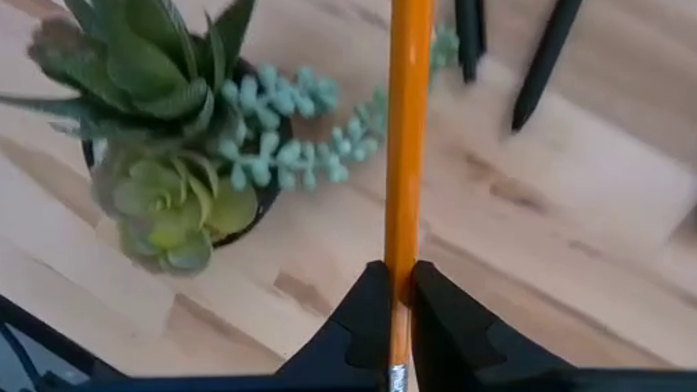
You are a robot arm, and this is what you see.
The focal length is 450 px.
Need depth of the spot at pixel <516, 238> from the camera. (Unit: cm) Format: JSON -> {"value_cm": 23.6}
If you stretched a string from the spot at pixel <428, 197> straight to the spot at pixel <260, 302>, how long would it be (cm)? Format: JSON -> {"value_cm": 12.8}
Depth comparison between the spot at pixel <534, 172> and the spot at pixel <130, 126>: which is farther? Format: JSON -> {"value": "spot at pixel <534, 172>"}
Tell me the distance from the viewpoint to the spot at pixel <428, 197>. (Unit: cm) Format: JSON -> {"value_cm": 24.2}
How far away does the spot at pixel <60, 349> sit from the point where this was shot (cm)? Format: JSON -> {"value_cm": 34.3}
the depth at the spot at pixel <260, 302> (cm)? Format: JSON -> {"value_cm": 28.8}
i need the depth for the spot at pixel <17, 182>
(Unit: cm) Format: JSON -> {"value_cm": 31.5}
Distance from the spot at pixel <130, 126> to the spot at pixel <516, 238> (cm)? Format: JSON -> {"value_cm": 19.0}
